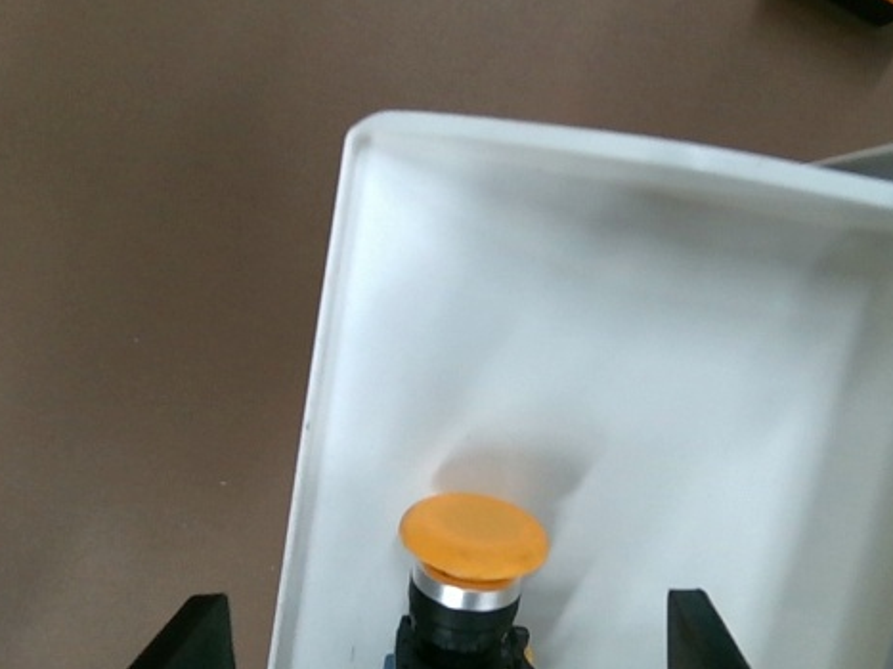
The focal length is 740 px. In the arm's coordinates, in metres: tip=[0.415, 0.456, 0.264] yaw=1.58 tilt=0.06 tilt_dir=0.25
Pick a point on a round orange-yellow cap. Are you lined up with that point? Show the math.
Round orange-yellow cap: pixel (469, 538)
Where the gripper would land: (451, 571)
Error right in the image ≈ 0.004 m
Error up in the image ≈ 0.005 m
Image right, in the arm's axes = (cos(yaw), sin(yaw)) = (cos(1.58), sin(1.58)) = (-0.009, 1.000)
Image up, in the arm's axes = (-sin(yaw), cos(yaw)) = (-1.000, -0.009)
Move = error right × image right + error up × image up = 0.004 × (-0.009, 1.000) + 0.005 × (-1.000, -0.009) = (-0.005, 0.004) m
Goal = tip + move = (0.415, 0.456) + (-0.005, 0.004) = (0.410, 0.460) m
Length of the move = √((-0.005)² + 0.004²) = 0.006 m
Lined up (within 0.02 m)? 0.006 < 0.02, so yes
